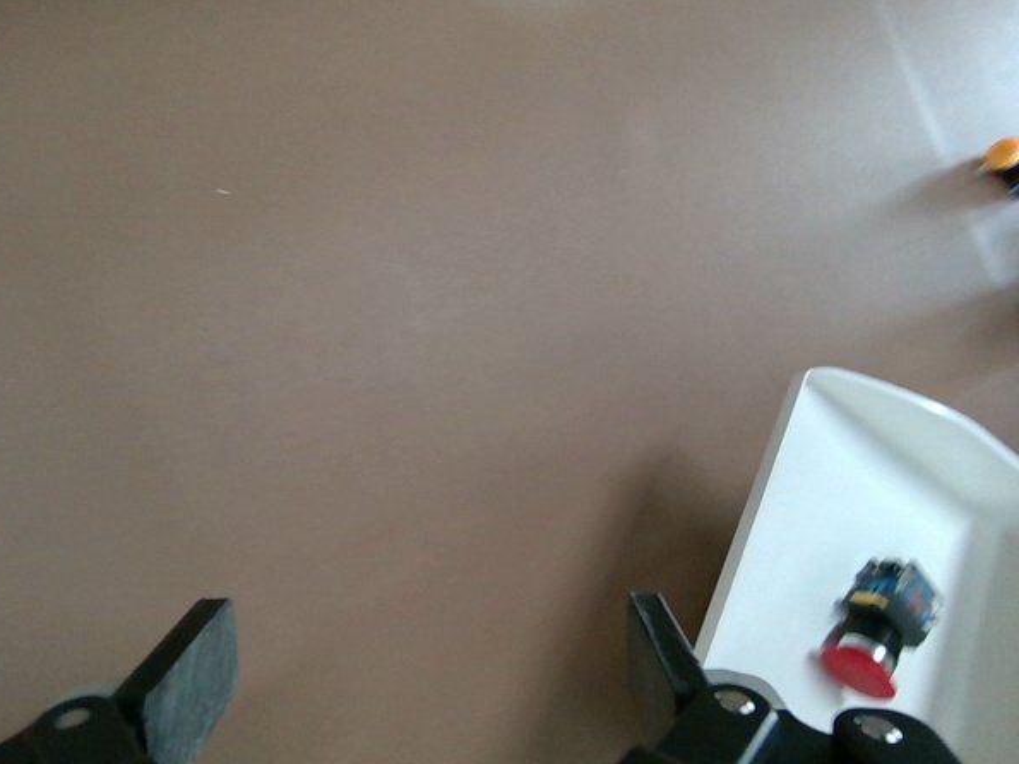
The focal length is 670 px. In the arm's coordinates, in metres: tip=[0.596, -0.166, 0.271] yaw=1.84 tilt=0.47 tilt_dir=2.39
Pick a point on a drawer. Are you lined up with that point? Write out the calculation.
Drawer: pixel (831, 507)
Where the gripper would land: (282, 523)
Offset right in the picture ≈ 0.312 m
Offset up in the picture ≈ 0.003 m
Picture right, in the arm's axes = (cos(yaw), sin(yaw)) = (cos(1.84), sin(1.84)) = (-0.266, 0.964)
Picture up, in the arm's axes = (-sin(yaw), cos(yaw)) = (-0.964, -0.266)
Move = offset right · picture right + offset up · picture up = 0.312 · (-0.266, 0.964) + 0.003 · (-0.964, -0.266) = (-0.086, 0.300) m
Target = tip + move = (0.596, -0.166) + (-0.086, 0.300) = (0.510, 0.134) m
Distance to move = √((-0.086)² + 0.300²) = 0.312 m
Lined up (within 0.02 m)? 0.312 ≥ 0.02, so no
